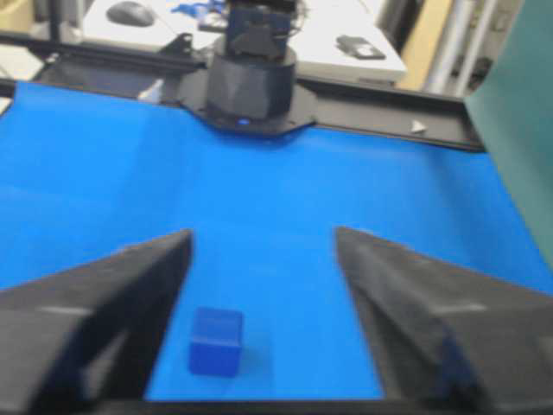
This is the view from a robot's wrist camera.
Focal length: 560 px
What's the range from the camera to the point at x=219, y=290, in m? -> about 0.528 m
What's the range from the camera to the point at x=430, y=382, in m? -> about 0.118 m
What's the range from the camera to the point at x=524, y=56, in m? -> about 0.796 m
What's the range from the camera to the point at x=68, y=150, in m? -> about 0.659 m
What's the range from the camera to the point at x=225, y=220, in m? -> about 0.613 m
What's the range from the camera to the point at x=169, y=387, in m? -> about 0.435 m
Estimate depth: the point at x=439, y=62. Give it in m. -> about 2.530 m
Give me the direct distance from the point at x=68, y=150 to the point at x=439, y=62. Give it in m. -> about 2.203 m
